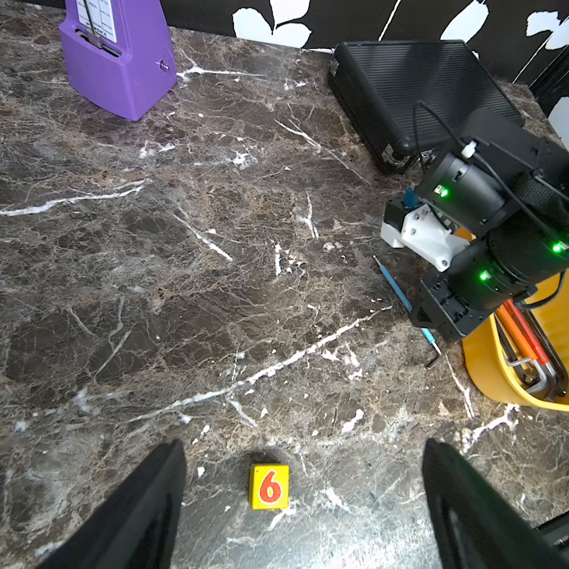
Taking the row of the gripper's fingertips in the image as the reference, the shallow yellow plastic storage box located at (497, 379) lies above it.
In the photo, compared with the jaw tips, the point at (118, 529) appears lower.
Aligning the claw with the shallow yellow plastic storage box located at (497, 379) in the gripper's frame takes 7.9 in to the right and 6.2 in down.
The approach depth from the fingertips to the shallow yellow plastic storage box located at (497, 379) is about 7.7 in.
